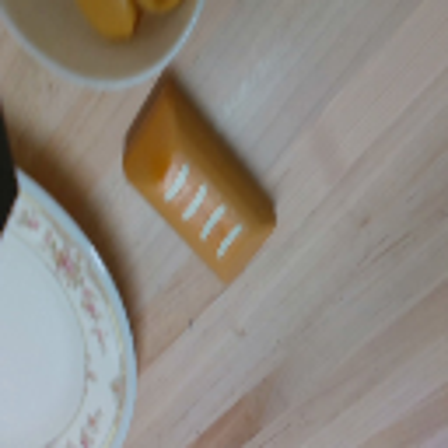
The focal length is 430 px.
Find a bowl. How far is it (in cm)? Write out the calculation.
Pixel: (57, 33)
Edge pixels: (22, 45), (183, 45)
Apparent size = 183 - 22 = 161 px
Actual size ≈ 8.2 cm
Distance from the camera = focal length × actual size / apparent size = 430 × 8.2 / 161 = 21.9 cm
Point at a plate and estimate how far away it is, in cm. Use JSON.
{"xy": [68, 376], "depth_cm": 35.1}
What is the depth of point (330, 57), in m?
0.248
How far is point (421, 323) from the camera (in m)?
0.327
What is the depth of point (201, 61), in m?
0.249
